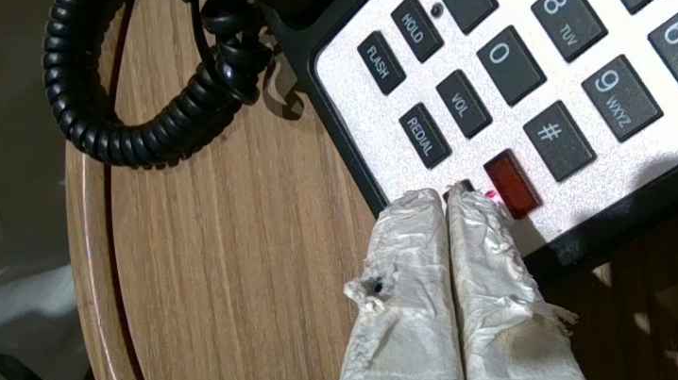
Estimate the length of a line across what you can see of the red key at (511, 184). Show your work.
Actual size: about 1.5 cm
Opposite edges: (495, 157), (528, 213)
Size in the image = sqrt((528 - 495)^2 + (213 - 157)^2) = 65 px
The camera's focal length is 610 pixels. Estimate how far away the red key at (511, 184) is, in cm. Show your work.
Distance = focal length * actual size / size in the image = 610 * 1.5 / 65 = 14.1 cm
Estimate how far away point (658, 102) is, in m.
0.119
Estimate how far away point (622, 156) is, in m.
0.123
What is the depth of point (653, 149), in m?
0.120
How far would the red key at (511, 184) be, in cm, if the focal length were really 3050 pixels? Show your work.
Distance = focal length * actual size / size in the image = 3050 * 1.5 / 65 = 70.4 cm
